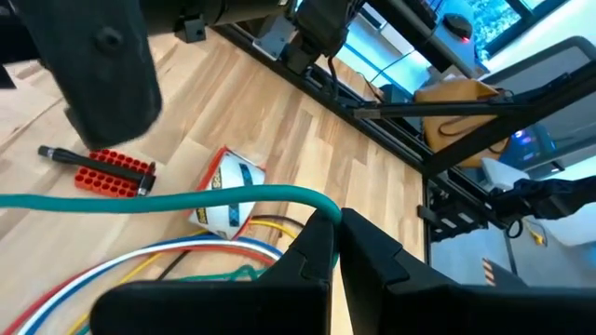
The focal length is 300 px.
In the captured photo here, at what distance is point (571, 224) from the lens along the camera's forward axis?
268.8 cm

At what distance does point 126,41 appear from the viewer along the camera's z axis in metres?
0.064

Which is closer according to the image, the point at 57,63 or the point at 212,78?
the point at 57,63

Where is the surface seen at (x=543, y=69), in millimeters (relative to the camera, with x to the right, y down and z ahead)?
(984, -411, 1210)

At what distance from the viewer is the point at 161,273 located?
307mm

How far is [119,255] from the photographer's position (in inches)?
11.61

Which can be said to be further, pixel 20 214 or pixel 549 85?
pixel 549 85

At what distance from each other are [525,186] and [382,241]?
77.4cm

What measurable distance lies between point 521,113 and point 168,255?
575 millimetres

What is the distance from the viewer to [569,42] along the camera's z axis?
115.8cm

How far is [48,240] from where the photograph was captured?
0.271 m

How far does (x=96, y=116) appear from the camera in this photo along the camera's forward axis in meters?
0.067

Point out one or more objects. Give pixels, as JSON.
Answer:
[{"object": "thin green cord", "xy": [168, 199]}]

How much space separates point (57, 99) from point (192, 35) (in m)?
0.284

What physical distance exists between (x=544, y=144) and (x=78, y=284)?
277.4 cm

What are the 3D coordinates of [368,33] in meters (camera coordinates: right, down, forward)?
(0.646, -1.309, 2.875)

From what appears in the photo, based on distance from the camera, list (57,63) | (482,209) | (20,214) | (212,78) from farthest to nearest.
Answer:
(482,209) → (212,78) → (20,214) → (57,63)

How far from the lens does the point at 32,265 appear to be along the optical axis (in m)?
0.258
